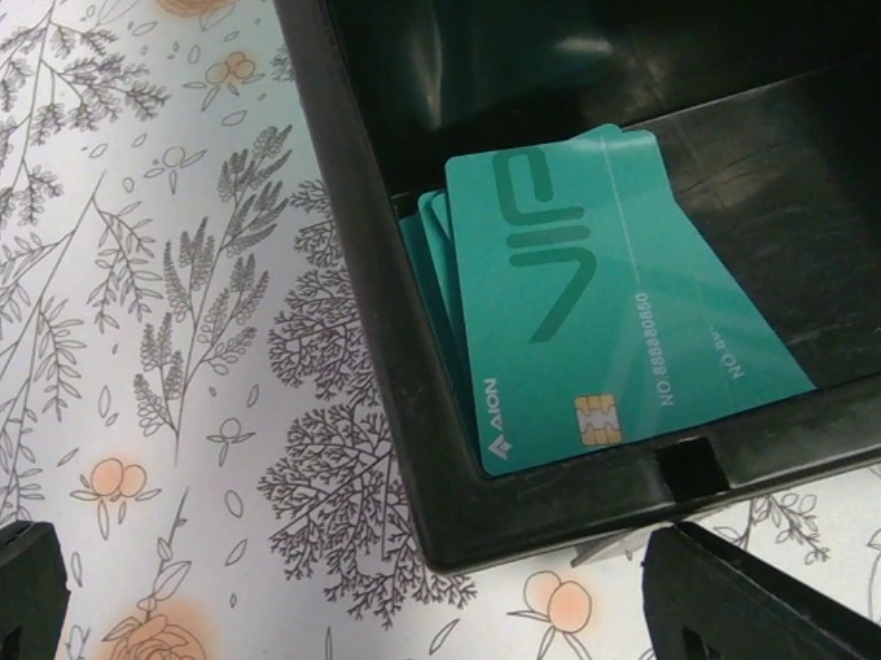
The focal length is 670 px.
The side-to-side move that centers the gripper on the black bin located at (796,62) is five inches right.
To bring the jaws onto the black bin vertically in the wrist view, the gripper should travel two inches up.
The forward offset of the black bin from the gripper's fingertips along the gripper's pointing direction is five inches.
